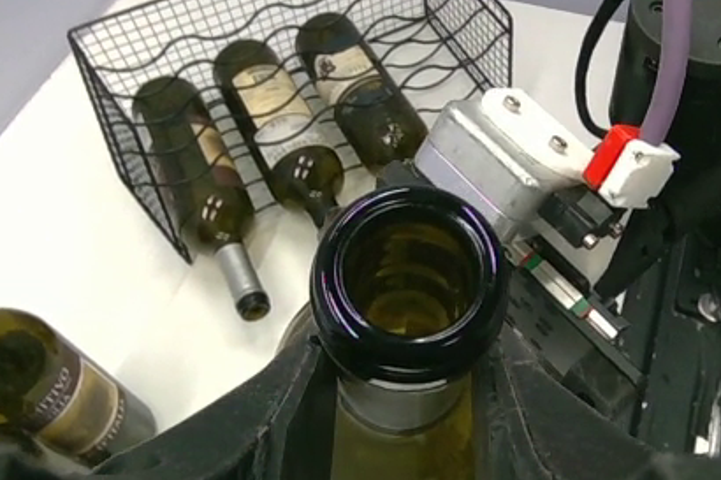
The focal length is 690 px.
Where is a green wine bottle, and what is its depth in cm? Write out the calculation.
Location: (382, 127)
Edge pixels: (332, 106), (385, 72)
Span in the image = sqrt((385 - 332)**2 + (106 - 72)**2) = 63 px
Real span ~ 6.3 cm
Depth = focal length * real span / span in the image = 690 * 6.3 / 63 = 69.0 cm
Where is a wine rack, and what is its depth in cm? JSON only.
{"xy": [433, 21], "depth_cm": 83.8}
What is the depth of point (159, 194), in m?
0.655
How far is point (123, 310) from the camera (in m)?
0.649
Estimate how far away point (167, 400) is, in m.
0.602
